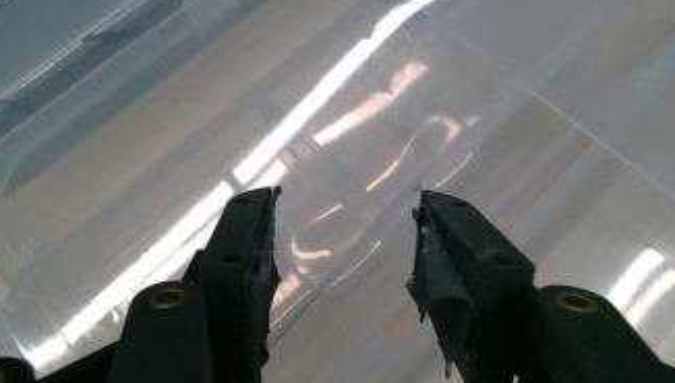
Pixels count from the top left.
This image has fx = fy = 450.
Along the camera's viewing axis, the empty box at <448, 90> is thirty-one centimetres out.
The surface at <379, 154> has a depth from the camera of twenty-nine centimetres.
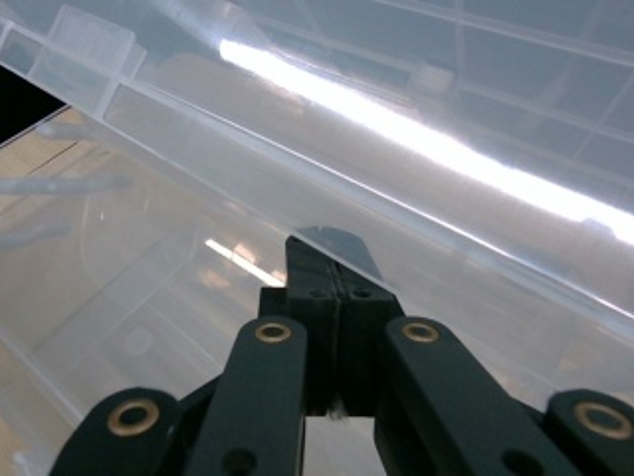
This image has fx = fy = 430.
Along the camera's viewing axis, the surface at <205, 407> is seven centimetres out.
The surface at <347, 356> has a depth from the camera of eight centimetres.
